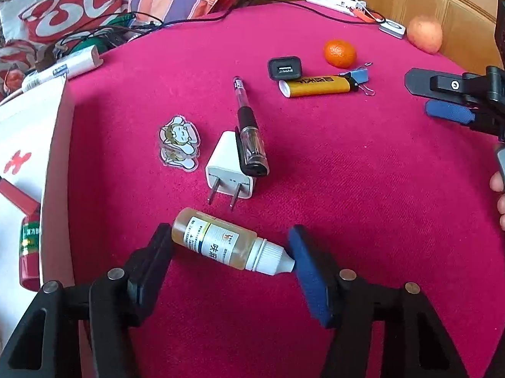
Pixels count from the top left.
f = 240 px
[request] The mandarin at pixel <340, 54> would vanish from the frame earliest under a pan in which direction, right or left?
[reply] left
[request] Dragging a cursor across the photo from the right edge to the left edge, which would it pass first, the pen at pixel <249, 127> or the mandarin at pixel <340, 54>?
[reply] the mandarin
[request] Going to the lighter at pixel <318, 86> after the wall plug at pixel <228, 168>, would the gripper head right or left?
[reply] right
